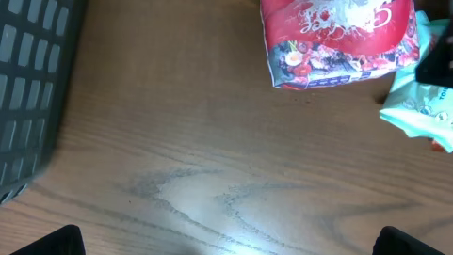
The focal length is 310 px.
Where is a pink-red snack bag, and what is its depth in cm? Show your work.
Location: (340, 22)
Endpoints: (264, 29), (413, 12)
Size in the image = sqrt((413 - 264)**2 + (29 - 12)**2) = 150 px
Real size ~ 13.1 cm
Depth = focal length * real size / size in the image = 310 * 13.1 / 150 = 27.1 cm
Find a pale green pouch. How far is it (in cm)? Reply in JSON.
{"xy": [426, 108], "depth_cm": 27.6}
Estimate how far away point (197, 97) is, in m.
0.338
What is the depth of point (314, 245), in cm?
34.0
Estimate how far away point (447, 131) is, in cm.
28.1
